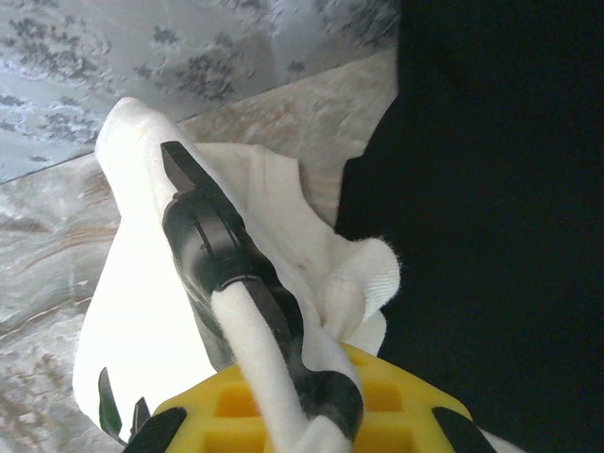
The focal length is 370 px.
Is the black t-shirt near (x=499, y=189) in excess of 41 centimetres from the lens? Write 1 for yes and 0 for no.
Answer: 0
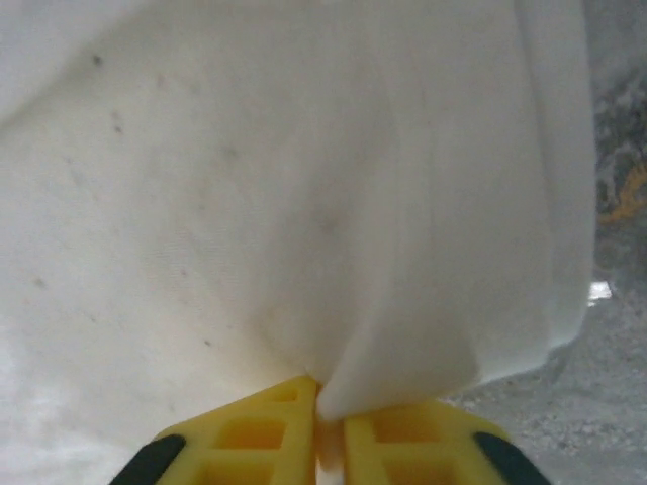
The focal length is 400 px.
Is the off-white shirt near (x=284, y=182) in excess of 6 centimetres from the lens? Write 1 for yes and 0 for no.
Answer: 1
